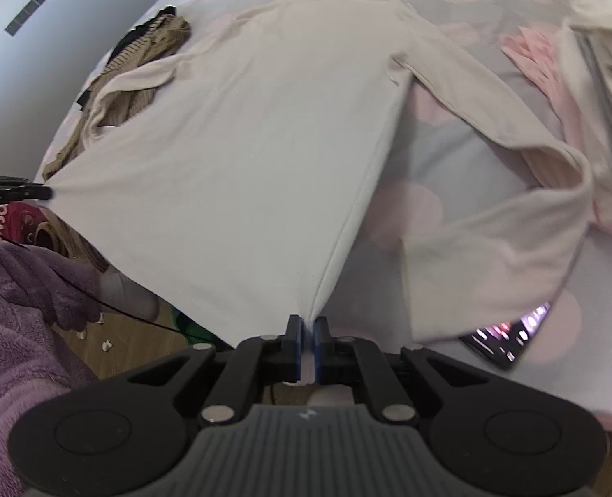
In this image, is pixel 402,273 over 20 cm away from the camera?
Yes.
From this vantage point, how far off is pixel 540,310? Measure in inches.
Approximately 8.0 in.
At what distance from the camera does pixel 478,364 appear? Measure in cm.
That's 21.6 cm.
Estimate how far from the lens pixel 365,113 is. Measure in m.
That's 0.319 m.
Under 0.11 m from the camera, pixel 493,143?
No.
